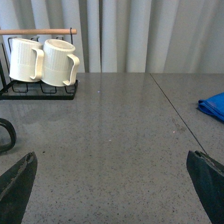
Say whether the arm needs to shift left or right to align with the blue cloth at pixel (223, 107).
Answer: right
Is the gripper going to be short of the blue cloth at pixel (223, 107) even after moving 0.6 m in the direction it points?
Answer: No.
